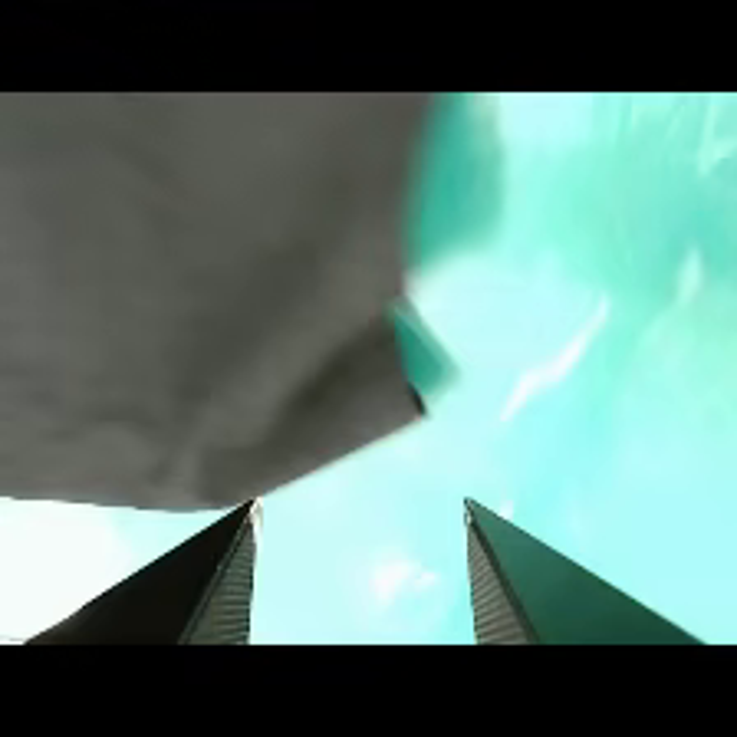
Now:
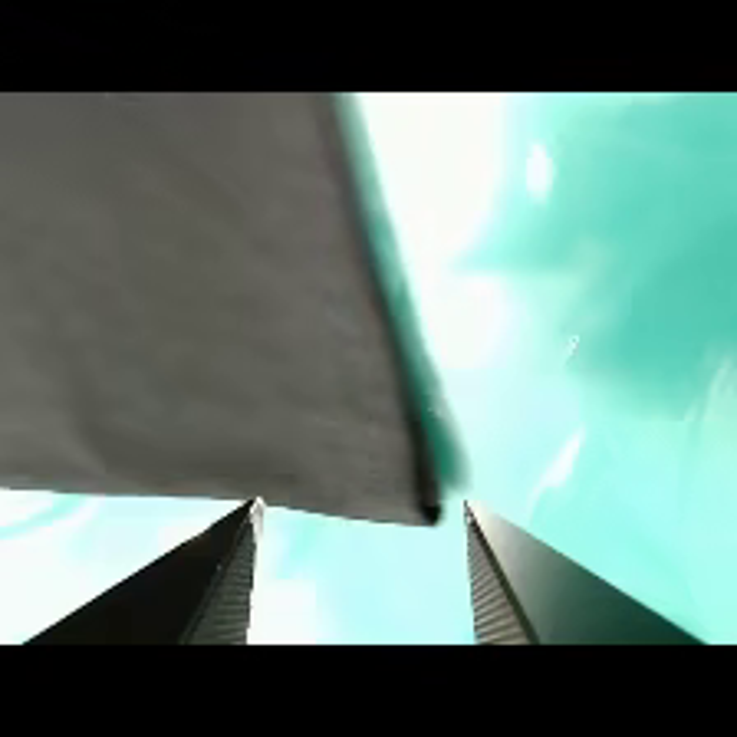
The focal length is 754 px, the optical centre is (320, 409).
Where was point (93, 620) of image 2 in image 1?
on the gripper
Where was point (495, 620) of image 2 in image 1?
on the gripper
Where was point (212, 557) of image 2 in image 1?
on the gripper
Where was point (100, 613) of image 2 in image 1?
on the gripper
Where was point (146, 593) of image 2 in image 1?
on the gripper
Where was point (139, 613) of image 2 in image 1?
on the gripper
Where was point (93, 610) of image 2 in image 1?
on the gripper
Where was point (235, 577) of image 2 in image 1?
on the gripper
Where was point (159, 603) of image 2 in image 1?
on the gripper
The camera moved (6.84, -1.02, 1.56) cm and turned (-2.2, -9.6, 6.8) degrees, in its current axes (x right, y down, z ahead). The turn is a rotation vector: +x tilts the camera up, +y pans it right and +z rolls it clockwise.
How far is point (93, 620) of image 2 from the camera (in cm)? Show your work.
Match in image 1: it moves with the camera, so can't triangulate
Depth by eye: about 11.0 cm
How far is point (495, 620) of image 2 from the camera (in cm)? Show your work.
Match in image 1: it moves with the camera, so can't triangulate
Depth by eye: about 13.9 cm
